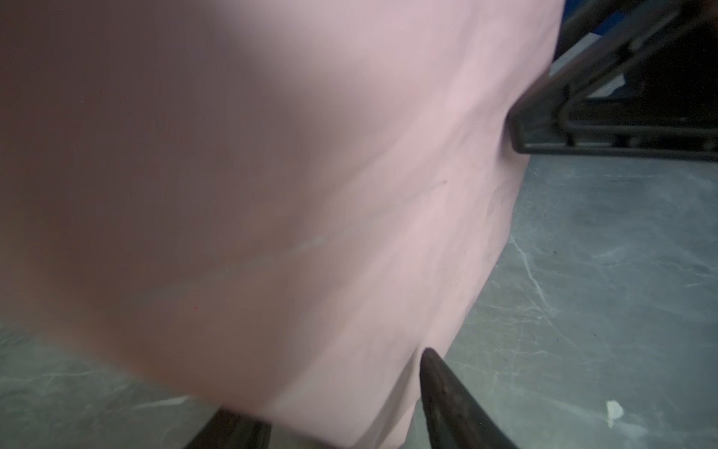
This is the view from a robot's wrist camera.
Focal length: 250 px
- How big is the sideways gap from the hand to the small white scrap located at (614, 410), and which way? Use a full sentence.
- Measured sideways from the fingers, the position of the small white scrap located at (614, 410) is 14.0 centimeters right.
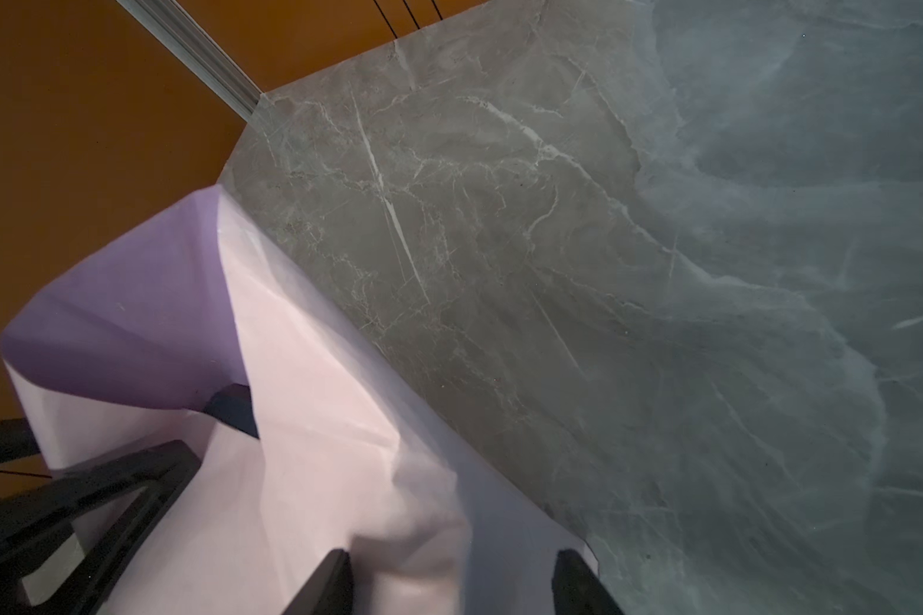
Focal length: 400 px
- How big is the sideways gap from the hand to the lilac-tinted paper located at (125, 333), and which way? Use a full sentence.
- Measured sideways from the fingers, the position of the lilac-tinted paper located at (125, 333) is 10.6 centimeters left.
